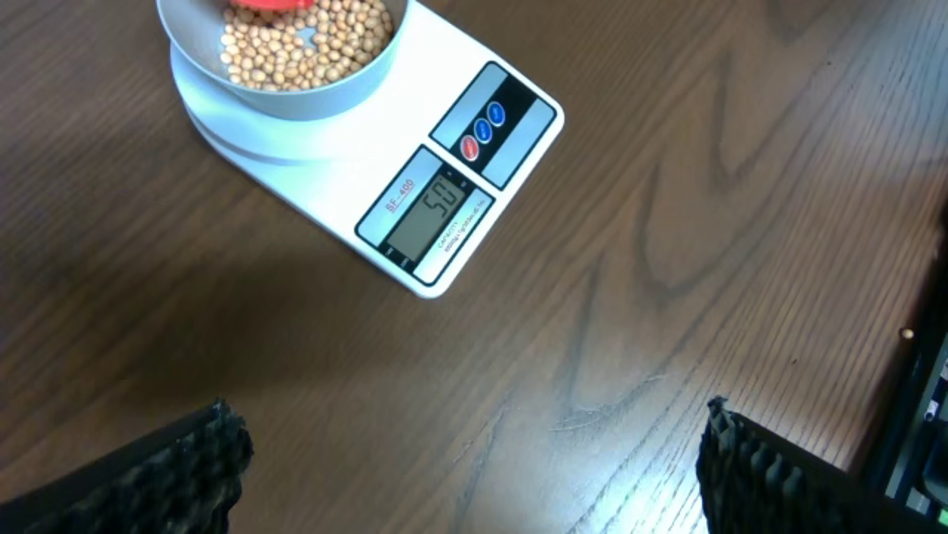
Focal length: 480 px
- Is the display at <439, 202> too wide to fit in the gripper, which opens to 51 mm?
- Nope
- To drag the display across to the bowl at <334, 97>, does it go up or down in the image?
- Up
- where is the bowl at <334, 97> relative to the scale at <403, 171> in camera left/right, up/down, forward/back terms? Give it in millimeters.
- Left: 27 mm; up: 27 mm; back: 47 mm
